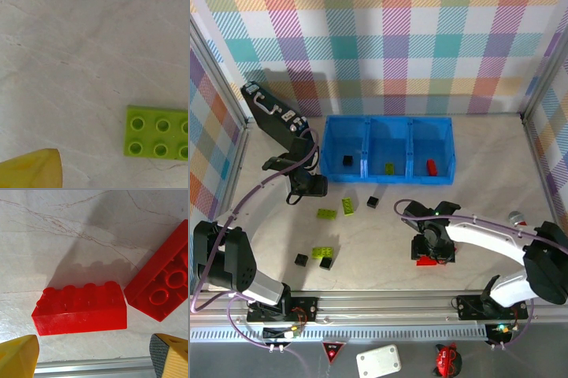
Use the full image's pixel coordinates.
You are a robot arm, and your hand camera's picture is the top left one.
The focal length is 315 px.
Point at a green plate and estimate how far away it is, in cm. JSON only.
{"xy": [173, 133], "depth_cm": 20.0}
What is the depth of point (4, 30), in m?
0.206
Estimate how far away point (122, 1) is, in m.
0.205
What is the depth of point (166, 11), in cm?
20.6
